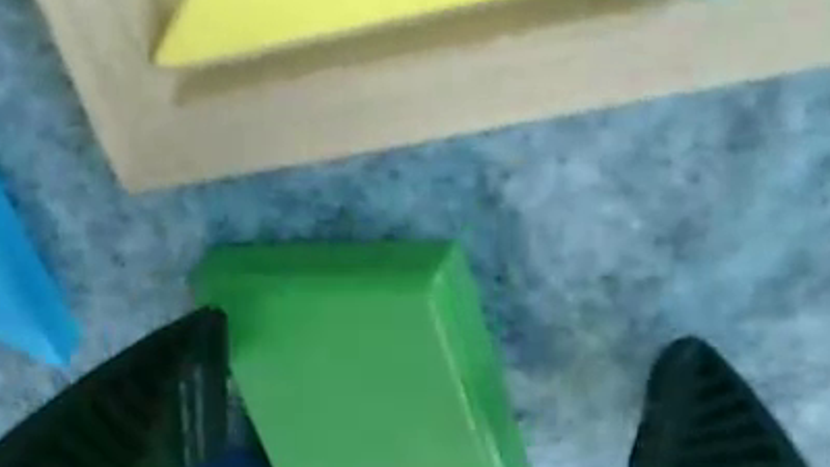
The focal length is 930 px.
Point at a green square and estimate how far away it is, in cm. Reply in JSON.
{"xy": [366, 362], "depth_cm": 11.2}
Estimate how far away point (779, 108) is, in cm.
9.7
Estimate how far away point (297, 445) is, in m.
0.124
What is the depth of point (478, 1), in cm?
8.6
